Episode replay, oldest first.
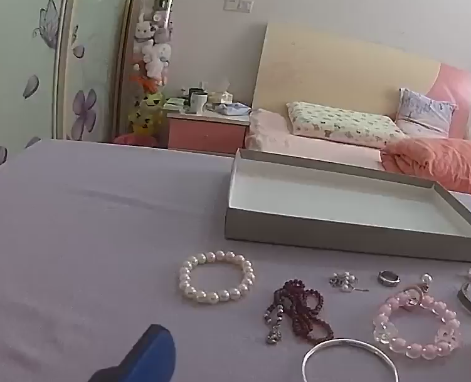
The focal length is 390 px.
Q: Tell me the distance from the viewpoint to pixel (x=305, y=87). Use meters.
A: 2.332
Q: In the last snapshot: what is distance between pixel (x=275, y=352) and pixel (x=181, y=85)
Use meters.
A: 2.324
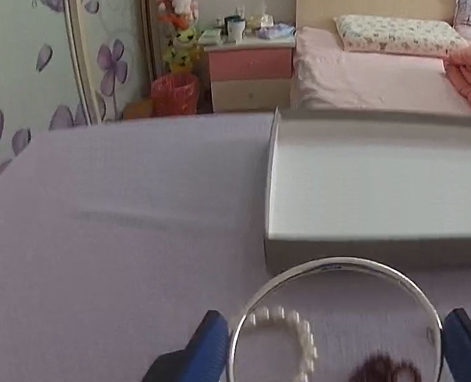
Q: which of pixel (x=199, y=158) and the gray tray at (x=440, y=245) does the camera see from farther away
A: pixel (x=199, y=158)
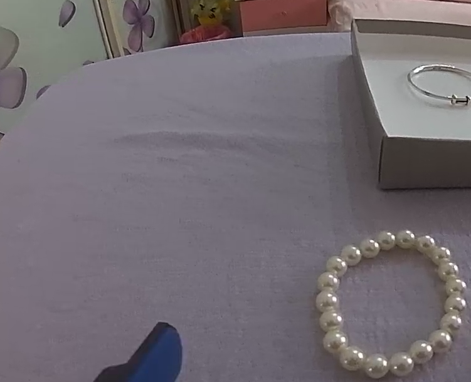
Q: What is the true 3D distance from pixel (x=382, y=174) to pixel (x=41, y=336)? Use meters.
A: 0.201
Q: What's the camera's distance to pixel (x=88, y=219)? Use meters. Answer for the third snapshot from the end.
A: 0.403
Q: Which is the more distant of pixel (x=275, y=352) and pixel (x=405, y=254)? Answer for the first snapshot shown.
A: pixel (x=405, y=254)
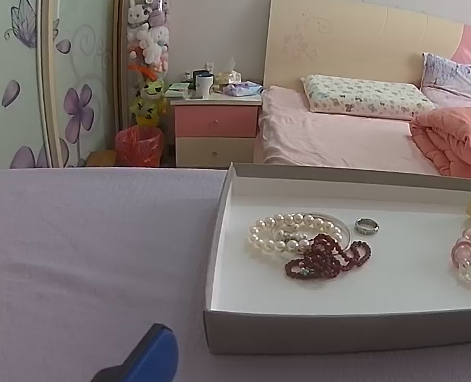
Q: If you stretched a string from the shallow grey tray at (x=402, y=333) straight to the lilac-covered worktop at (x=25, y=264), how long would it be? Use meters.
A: 0.295
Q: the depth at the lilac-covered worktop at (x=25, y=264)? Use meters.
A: 0.292
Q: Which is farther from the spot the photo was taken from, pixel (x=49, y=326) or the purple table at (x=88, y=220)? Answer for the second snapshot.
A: purple table at (x=88, y=220)
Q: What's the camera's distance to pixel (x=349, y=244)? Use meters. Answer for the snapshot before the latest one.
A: 0.179
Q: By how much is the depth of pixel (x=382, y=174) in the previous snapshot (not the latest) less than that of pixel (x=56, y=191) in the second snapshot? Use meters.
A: 0.200
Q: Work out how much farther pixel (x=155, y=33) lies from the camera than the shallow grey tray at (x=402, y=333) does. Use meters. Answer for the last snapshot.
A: 1.739
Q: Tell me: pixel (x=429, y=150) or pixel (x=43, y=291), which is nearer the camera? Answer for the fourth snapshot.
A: pixel (x=43, y=291)
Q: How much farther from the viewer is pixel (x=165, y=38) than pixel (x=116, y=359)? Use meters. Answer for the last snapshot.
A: 1.782
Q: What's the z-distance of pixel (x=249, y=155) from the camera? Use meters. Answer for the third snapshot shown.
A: 0.246
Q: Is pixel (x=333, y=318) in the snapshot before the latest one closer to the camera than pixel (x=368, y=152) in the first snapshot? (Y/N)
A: Y
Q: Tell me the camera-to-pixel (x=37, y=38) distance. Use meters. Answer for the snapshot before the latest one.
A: 1.016
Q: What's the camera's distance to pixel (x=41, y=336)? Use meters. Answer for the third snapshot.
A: 0.174
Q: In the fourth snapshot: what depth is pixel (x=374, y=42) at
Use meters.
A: 2.020
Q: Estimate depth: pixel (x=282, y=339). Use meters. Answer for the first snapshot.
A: 0.269
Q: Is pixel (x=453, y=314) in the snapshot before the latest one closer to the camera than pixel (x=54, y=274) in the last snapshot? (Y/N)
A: Y
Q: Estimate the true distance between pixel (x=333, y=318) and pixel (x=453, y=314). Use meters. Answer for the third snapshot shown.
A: 0.050
